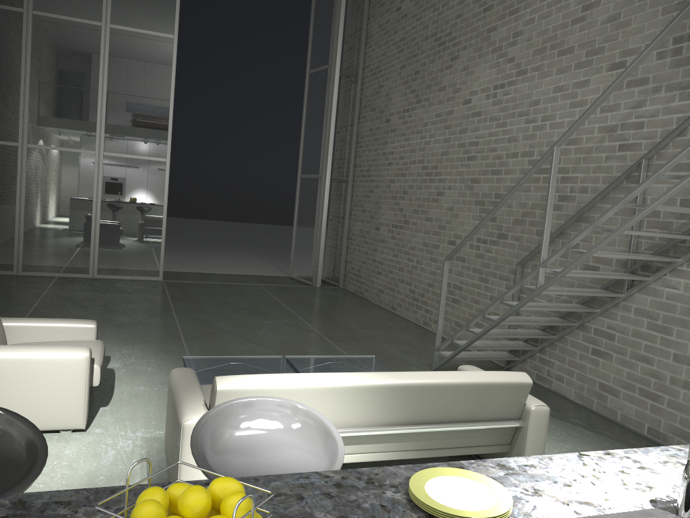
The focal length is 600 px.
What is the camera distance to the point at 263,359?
4.89 meters

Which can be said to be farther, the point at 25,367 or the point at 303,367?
the point at 303,367

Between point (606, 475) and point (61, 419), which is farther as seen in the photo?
point (61, 419)

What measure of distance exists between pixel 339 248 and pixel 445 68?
4276 millimetres

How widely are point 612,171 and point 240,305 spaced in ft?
17.2

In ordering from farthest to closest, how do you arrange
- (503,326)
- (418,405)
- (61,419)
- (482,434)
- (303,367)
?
(503,326)
(303,367)
(61,419)
(482,434)
(418,405)

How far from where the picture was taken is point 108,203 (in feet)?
31.6

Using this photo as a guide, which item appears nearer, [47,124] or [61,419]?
[61,419]

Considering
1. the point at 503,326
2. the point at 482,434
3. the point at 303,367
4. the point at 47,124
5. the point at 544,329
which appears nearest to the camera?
the point at 482,434

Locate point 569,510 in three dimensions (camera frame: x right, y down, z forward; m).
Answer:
(0.48, 0.54, 1.28)

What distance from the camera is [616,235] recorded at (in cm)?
385

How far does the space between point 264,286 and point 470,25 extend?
5.45 metres

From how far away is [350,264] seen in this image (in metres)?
10.9

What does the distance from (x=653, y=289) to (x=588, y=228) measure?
3.43 ft

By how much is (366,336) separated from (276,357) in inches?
94.3

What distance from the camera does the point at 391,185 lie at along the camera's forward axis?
939 cm

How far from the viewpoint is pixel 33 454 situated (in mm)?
1634

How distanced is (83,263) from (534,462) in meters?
9.35

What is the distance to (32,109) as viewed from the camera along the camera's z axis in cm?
910

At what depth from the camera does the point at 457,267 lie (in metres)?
7.38

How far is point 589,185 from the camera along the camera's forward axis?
5.33m

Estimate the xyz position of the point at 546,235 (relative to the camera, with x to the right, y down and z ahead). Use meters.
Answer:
(1.51, -0.17, 4.48)

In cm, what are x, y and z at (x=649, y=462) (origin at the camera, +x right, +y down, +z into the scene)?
(81, 54, 159)
